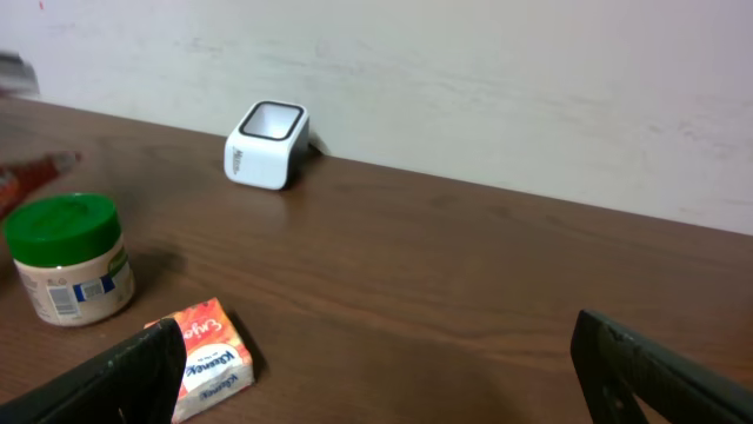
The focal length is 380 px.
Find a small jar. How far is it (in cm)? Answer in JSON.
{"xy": [64, 237], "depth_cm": 25.0}
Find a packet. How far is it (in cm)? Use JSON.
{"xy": [218, 375], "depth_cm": 23.7}
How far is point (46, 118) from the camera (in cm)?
63.6
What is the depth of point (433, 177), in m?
0.609
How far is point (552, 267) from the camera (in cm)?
42.6
